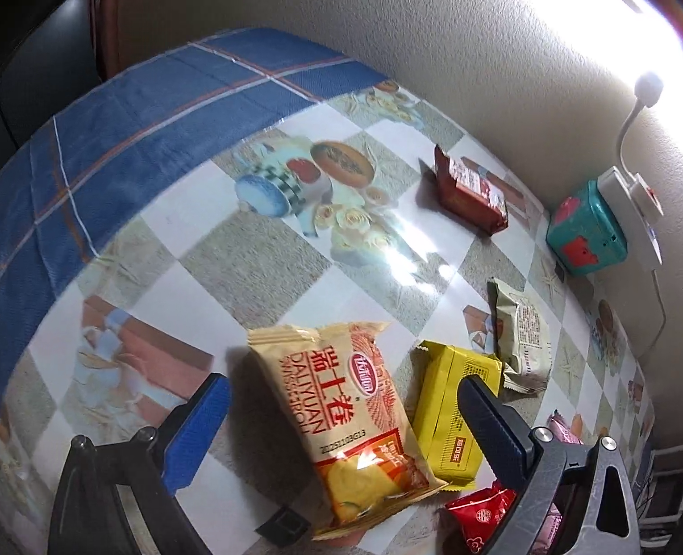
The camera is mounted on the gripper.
Of the two, the spot at 450,491 and the spot at 335,452, which one is farther back?

the spot at 450,491

Report the depth value at the spot at 275,377.

10.3cm

What is the true 3D distance from the spot at 275,377 to the spot at 316,381?

1.7cm

